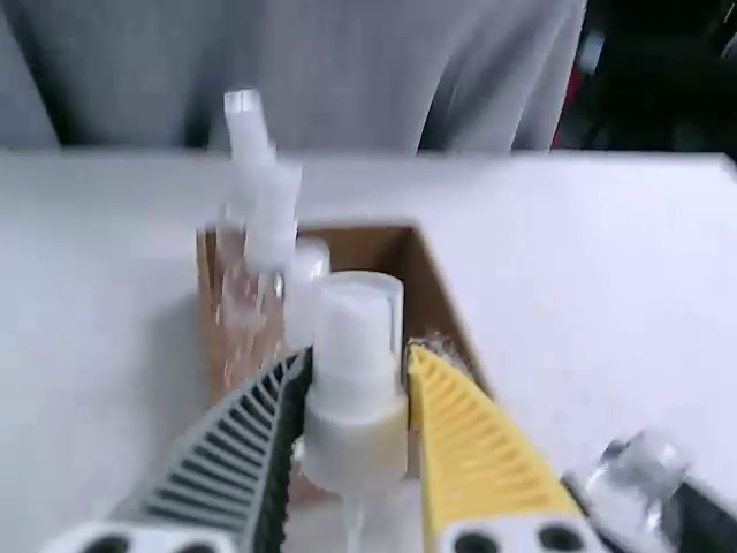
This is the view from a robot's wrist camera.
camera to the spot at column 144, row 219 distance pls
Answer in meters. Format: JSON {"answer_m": 0.402}
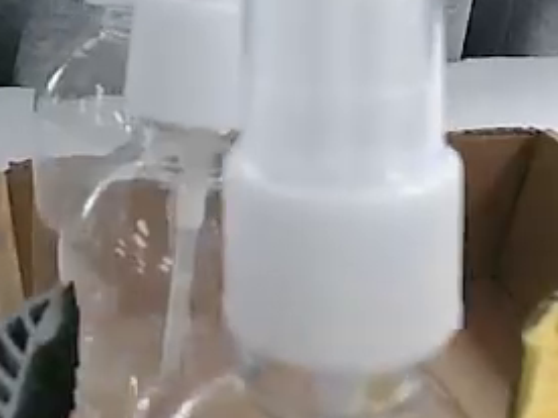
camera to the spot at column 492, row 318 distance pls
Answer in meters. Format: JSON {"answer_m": 0.280}
